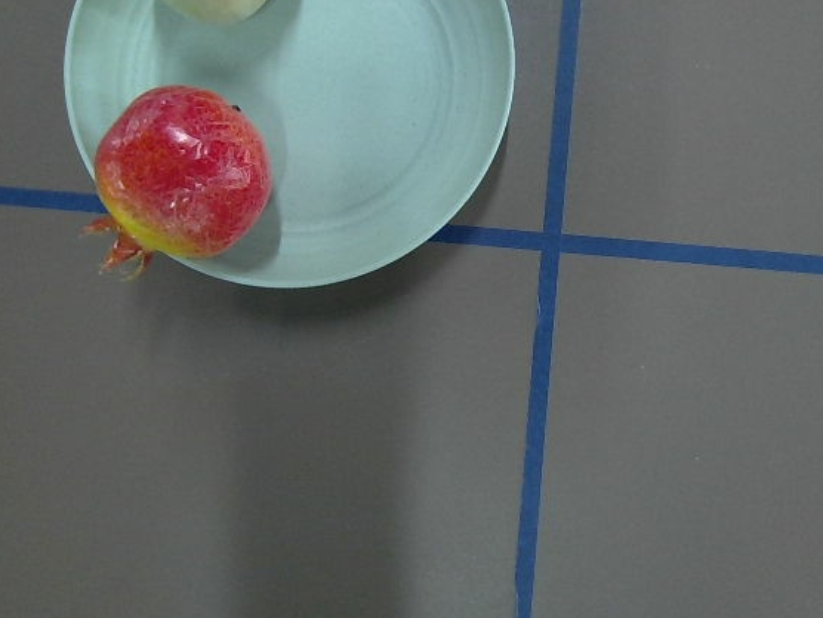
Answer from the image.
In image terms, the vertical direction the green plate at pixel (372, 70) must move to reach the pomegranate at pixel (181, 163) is down.
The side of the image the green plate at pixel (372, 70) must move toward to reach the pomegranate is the left.
